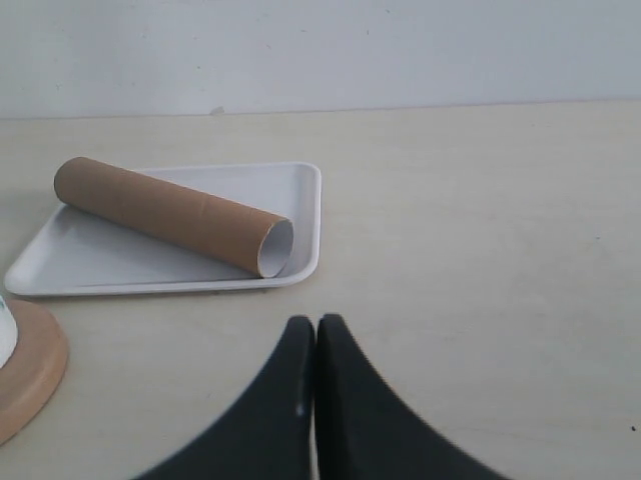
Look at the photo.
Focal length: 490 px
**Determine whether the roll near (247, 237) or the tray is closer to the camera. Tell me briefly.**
Should be the roll.

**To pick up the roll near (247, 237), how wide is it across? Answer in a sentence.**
I'd say 5.0 cm.

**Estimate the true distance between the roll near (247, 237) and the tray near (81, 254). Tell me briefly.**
approx 18.0 cm

